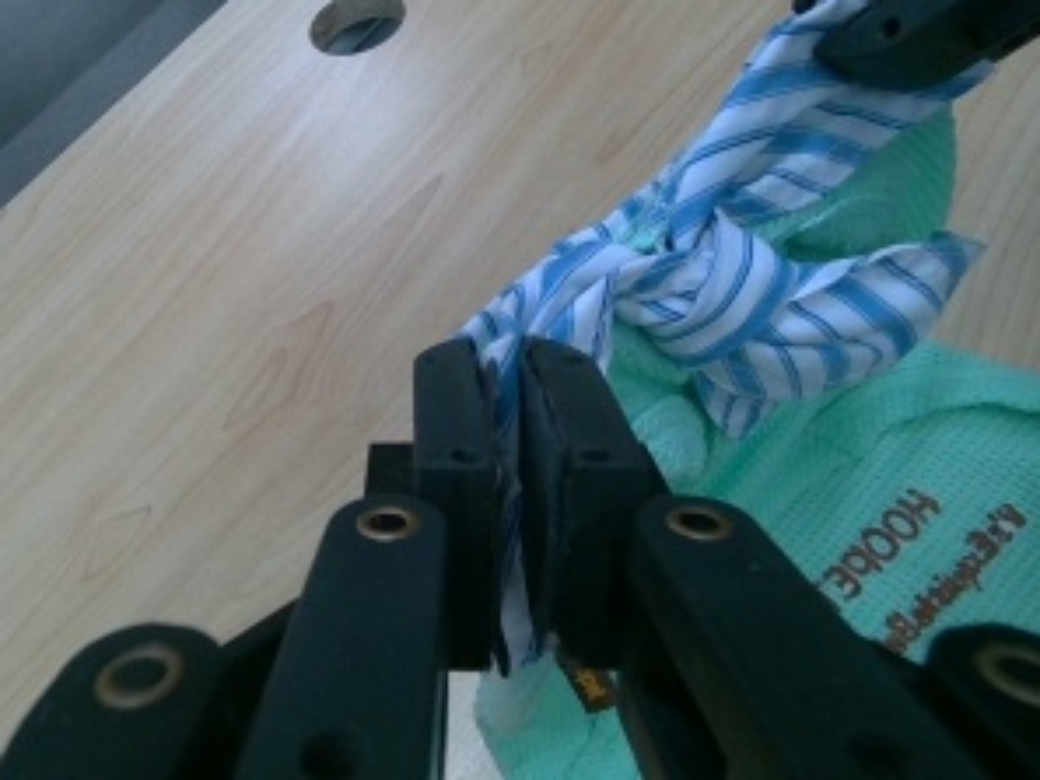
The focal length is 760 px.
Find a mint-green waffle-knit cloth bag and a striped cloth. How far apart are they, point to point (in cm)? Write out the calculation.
Mint-green waffle-knit cloth bag: at (954, 491), depth ≈ 20.7 cm
Striped cloth: at (782, 330), depth ≈ 11.2 cm
Offset across the image ≈ 10.1 cm
Depth offset = 20.7 − 11.2 = 9.5 cm
Distance = √(offset across the image² + depth offset²) = √(10.1² + 9.5²) = 13.9 cm
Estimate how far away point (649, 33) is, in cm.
32.3
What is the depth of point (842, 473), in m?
0.21
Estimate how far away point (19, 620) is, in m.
0.26
